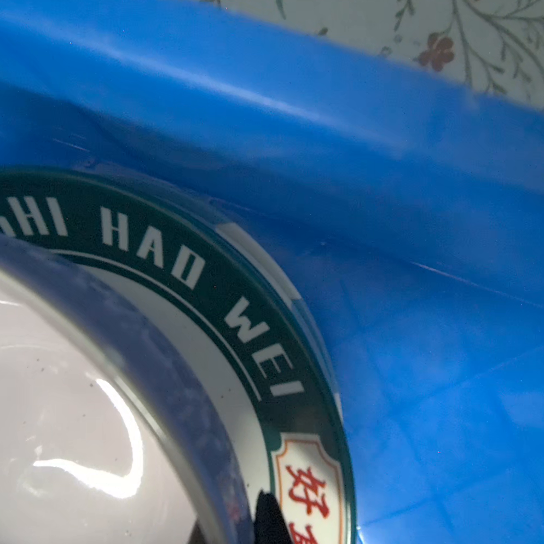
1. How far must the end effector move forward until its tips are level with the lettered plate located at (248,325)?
35 millimetres
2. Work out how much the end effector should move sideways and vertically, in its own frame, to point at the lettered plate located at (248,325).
right: 3 millimetres and up: 32 millimetres
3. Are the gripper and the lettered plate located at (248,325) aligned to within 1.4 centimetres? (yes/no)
no
